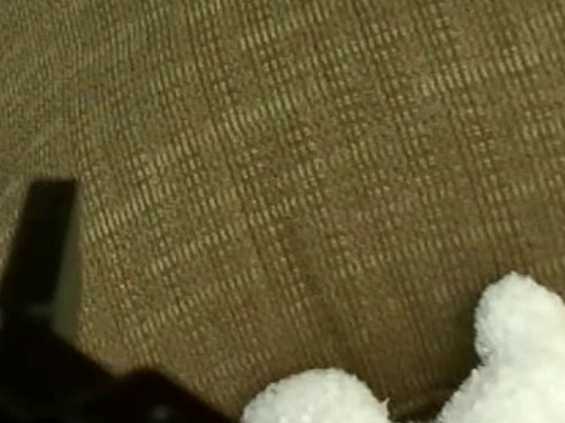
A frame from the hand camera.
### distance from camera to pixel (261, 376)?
474mm

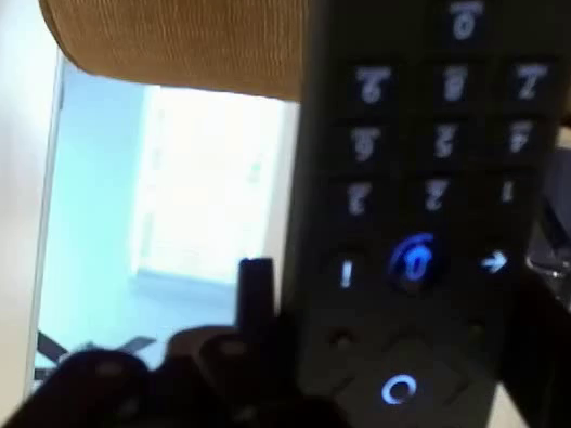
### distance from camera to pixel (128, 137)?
2494mm

